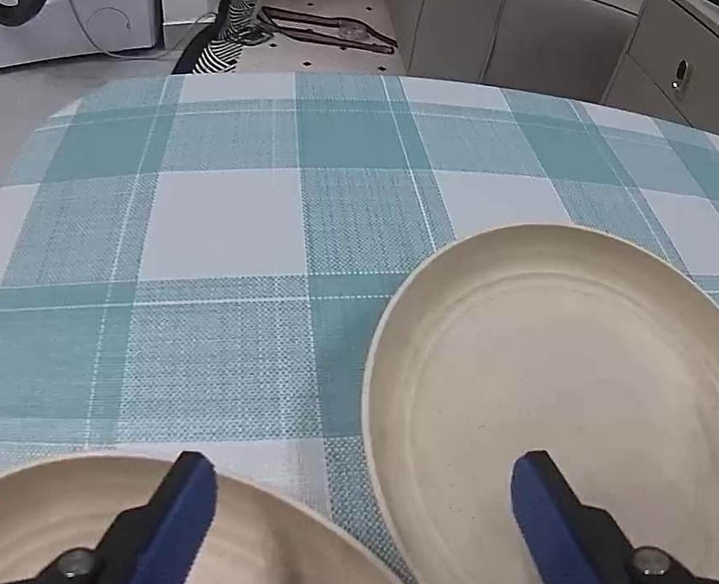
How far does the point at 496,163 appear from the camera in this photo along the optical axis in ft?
0.973

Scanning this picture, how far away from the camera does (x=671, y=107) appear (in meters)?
0.769

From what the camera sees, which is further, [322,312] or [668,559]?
[322,312]

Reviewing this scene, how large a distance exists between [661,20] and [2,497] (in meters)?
1.100

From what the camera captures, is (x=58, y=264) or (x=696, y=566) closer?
(x=696, y=566)

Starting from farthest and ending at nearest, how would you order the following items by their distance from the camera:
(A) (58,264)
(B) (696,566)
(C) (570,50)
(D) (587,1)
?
(C) (570,50)
(D) (587,1)
(A) (58,264)
(B) (696,566)

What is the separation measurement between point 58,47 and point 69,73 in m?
0.092

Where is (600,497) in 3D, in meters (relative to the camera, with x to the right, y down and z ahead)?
(0.095, 0.080, 0.174)

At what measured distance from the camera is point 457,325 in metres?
0.206

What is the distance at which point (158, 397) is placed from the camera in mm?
180

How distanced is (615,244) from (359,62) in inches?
47.45

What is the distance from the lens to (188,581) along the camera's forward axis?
13.7 cm

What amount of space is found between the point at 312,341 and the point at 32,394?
0.390 feet

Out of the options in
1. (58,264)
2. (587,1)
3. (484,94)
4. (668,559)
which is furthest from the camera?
(587,1)

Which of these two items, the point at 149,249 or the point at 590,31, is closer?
the point at 149,249

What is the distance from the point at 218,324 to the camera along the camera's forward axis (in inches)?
8.04

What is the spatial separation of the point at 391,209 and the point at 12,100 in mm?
1345

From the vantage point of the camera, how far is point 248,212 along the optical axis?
246 millimetres

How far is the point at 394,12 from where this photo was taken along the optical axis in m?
1.333

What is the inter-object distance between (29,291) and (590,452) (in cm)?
25.6

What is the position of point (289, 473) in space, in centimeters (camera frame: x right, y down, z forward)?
(-2.5, 6.3, 16.9)

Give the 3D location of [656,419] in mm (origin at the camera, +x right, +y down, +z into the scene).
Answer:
(135, 56, 199)

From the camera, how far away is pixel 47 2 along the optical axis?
1.025 meters
